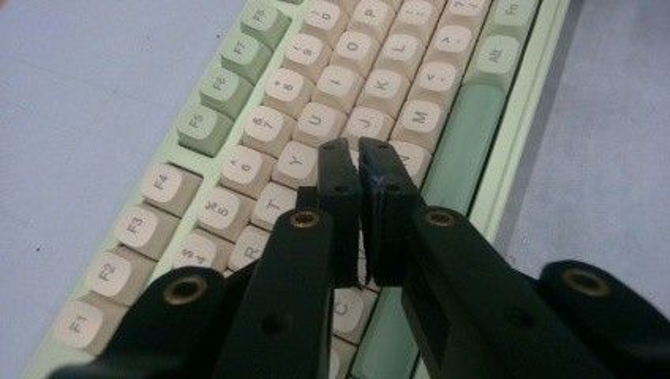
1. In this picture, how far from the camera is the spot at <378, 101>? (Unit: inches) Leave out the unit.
5.4
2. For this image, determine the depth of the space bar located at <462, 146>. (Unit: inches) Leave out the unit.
4.9
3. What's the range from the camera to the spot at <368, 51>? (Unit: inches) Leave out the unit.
5.7
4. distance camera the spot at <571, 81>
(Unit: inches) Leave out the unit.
6.1
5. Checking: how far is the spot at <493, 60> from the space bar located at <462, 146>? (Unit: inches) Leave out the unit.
1.5
